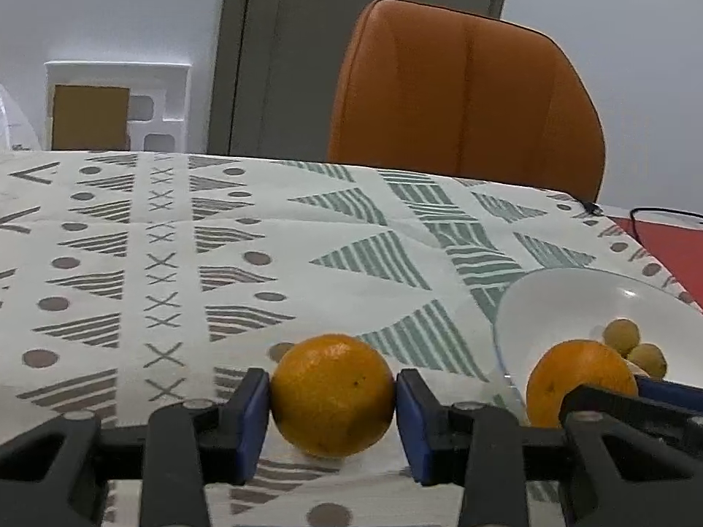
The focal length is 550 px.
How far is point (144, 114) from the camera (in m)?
1.590
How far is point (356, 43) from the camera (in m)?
0.692
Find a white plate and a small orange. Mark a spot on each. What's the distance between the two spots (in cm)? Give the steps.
White plate: pixel (553, 306), depth ≈ 32.6 cm
Small orange: pixel (331, 382), depth ≈ 13.3 cm
Offset across the image ≈ 14.0 cm
Depth offset = 32.6 - 13.3 = 19.3 cm
Total distance = √(offset across the image² + depth offset²) = √(14.0² + 19.3²) = 23.8 cm
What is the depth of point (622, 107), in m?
1.152
